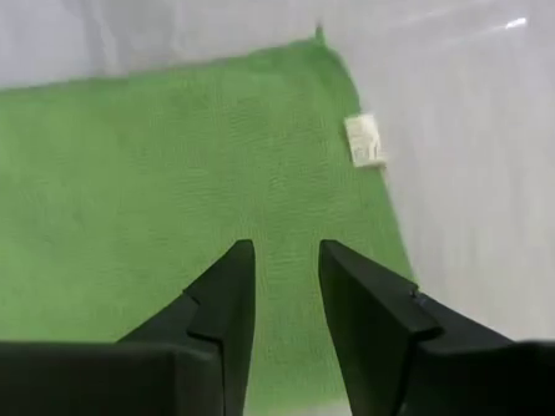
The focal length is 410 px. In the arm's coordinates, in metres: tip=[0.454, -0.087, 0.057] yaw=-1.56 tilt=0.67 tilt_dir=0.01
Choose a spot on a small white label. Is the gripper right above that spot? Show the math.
Small white label: at (361, 125)
Where the gripper would land: (277, 286)
Gap right in the picture ≈ 0.039 m
Gap up in the picture ≈ 0.070 m
Picture right, in the arm's axes = (cos(yaw), sin(yaw)) = (cos(-1.56), sin(-1.56)) = (0.011, -1.000)
Picture up, in the arm's axes = (-sin(yaw), cos(yaw)) = (1.000, 0.011)
Move = gap right × picture right + gap up × picture up = 0.039 × (0.011, -1.000) + 0.070 × (1.000, 0.011) = (0.070, -0.038) m
Target = tip + move = (0.454, -0.087) + (0.070, -0.038) = (0.524, -0.125) m
Length of the move = √(0.070² + (-0.038)²) = 0.080 m
Lined up (within 0.02 m)? 0.080 ≥ 0.02, so no
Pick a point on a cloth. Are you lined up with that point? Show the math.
Cloth: at (53, 199)
Where the gripper would land: (277, 286)
Gap right in the picture ≈ -0.095 m
Gap up in the picture ≈ 0.036 m
Picture right, in the arm's axes = (cos(yaw), sin(yaw)) = (cos(-1.56), sin(-1.56)) = (0.011, -1.000)
Picture up, in the arm's axes = (-sin(yaw), cos(yaw)) = (1.000, 0.011)
Move = gap right × picture right + gap up × picture up = -0.095 × (0.011, -1.000) + 0.036 × (1.000, 0.011) = (0.035, 0.095) m
Target = tip + move = (0.454, -0.087) + (0.035, 0.095) = (0.489, 0.008) m
Length of the move = √(0.035² + 0.095²) = 0.101 m
Lined up (within 0.02 m)? 0.101 ≥ 0.02, so no
